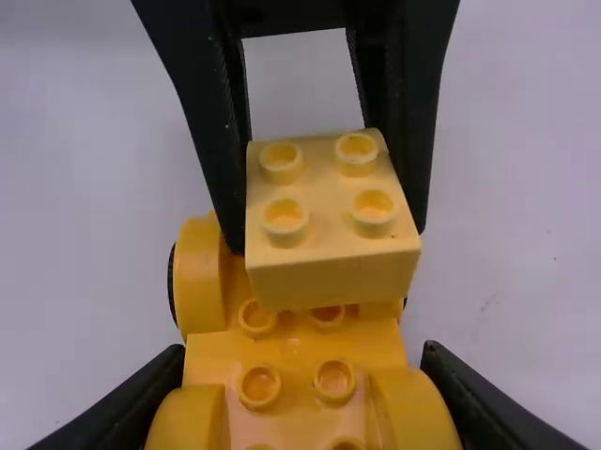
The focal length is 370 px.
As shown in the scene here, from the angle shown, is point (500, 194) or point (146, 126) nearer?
point (500, 194)

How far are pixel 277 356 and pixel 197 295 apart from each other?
24 millimetres

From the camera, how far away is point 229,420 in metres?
0.076

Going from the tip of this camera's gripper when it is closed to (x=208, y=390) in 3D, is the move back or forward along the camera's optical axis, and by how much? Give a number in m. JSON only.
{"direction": "back", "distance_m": 0.019}

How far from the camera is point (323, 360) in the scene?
0.080 m

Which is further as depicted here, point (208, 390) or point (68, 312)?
point (68, 312)

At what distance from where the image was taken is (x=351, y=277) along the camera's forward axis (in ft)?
0.239

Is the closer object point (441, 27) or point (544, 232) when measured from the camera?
point (441, 27)

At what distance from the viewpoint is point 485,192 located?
5.70 inches

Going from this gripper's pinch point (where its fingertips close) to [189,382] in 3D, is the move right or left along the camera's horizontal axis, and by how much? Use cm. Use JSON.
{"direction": "left", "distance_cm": 2.6}

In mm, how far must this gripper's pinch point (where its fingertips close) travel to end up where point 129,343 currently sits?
54

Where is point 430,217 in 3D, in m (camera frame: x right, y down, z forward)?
(0.048, -0.005, 0.137)

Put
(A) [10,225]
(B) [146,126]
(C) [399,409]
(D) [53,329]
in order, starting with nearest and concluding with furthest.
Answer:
(C) [399,409] < (D) [53,329] < (A) [10,225] < (B) [146,126]

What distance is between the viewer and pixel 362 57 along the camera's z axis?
103 mm

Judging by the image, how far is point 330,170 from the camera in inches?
3.19

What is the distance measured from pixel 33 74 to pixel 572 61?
12.03 inches

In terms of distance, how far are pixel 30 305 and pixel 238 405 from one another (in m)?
0.085

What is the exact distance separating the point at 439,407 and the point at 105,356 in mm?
92

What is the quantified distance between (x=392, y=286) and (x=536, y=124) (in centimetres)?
14.5

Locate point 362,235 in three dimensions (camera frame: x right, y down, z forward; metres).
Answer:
(0.012, 0.001, 0.070)

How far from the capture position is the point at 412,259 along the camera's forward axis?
0.071m

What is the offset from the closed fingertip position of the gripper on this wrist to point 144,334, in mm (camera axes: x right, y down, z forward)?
(-48, -3, 16)

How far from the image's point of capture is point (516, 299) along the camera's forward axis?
116 millimetres

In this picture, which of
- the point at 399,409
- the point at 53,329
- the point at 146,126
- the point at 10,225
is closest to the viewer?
the point at 399,409

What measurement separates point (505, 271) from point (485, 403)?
7.2cm

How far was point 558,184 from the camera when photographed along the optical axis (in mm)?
147

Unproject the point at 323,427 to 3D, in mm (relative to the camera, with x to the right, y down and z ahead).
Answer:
(4, 41, 75)
